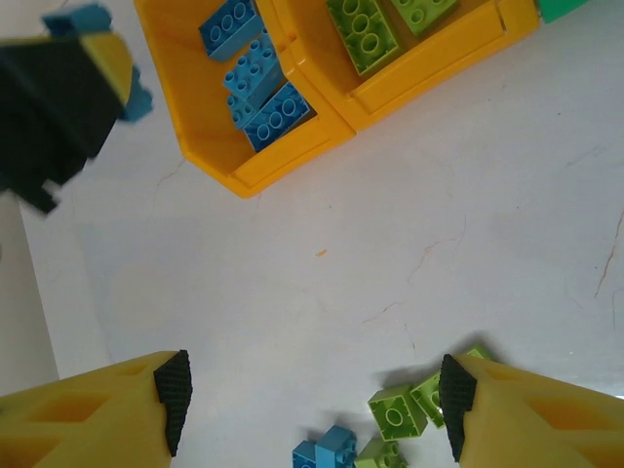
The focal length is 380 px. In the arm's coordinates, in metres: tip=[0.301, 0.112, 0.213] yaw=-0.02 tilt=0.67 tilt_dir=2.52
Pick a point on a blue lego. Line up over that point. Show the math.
Blue lego: pixel (235, 23)
Spot straight below the gripper: (476, 258)
Offset right in the picture ≈ -0.197 m
Offset up in the picture ≈ 0.188 m
Picture right, in the arm's axes = (cos(yaw), sin(yaw)) = (cos(-0.02), sin(-0.02)) = (1.000, -0.020)
Picture up, in the arm's axes = (-sin(yaw), cos(yaw)) = (0.020, 1.000)
Move = offset right · picture right + offset up · picture up = -0.197 · (1.000, -0.020) + 0.188 · (0.020, 1.000) = (-0.193, 0.192) m
Goal = tip + move = (0.301, 0.112) + (-0.193, 0.192) = (0.108, 0.304) m
Length of the move = √((-0.193)² + 0.192²) = 0.272 m
Lined up before moving (within 0.02 m)? 0.272 ≥ 0.02, so no
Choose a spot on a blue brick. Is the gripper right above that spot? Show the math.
Blue brick: pixel (334, 450)
Spot straight below the gripper: (476, 258)
Offset right in the picture ≈ -0.093 m
Offset up in the picture ≈ -0.163 m
Picture right, in the arm's axes = (cos(yaw), sin(yaw)) = (cos(-0.02), sin(-0.02)) = (1.000, -0.020)
Picture up, in the arm's axes = (-sin(yaw), cos(yaw)) = (0.020, 1.000)
Move = offset right · picture right + offset up · picture up = -0.093 · (1.000, -0.020) + (-0.163) · (0.020, 1.000) = (-0.096, -0.161) m
Goal = tip + move = (0.301, 0.112) + (-0.096, -0.161) = (0.205, -0.049) m
Length of the move = √((-0.096)² + (-0.161)²) = 0.187 m
Lined up (within 0.02 m)? 0.187 ≥ 0.02, so no
